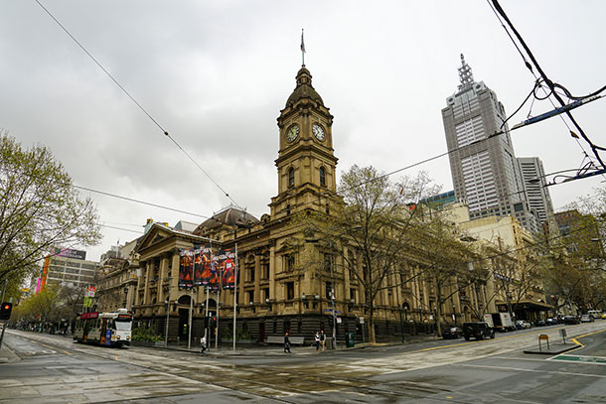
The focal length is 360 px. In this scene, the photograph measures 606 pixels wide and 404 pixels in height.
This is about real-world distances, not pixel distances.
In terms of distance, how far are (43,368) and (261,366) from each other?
9.98 metres

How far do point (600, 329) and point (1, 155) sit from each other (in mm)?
59586

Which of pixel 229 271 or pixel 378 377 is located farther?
pixel 229 271

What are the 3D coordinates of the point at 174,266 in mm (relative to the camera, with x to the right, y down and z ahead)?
(-19048, 9561, 53688)

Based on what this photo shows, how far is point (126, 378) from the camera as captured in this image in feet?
44.3

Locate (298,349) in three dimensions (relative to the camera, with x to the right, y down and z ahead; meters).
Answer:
(-0.41, 13.66, 33.47)

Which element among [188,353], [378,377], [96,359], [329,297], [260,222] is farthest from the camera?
[260,222]

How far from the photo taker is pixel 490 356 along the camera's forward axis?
67.5ft

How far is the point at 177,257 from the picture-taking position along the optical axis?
5394 centimetres

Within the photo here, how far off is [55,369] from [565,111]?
2112 cm

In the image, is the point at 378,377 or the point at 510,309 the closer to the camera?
the point at 378,377

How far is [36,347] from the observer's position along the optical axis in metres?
34.3

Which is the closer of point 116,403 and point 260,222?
point 116,403

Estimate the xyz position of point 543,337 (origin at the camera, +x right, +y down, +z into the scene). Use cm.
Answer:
(1372, 775, 2066)

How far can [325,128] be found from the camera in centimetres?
5000

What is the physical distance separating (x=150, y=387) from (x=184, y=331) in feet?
148

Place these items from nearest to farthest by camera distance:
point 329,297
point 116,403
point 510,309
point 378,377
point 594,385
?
point 116,403 < point 594,385 < point 378,377 < point 329,297 < point 510,309

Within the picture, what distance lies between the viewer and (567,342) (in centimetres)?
2620

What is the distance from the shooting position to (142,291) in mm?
61406

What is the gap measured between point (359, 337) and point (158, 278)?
32727 mm

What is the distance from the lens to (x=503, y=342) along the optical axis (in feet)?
101

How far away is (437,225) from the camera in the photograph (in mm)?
39062

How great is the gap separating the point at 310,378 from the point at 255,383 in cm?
224
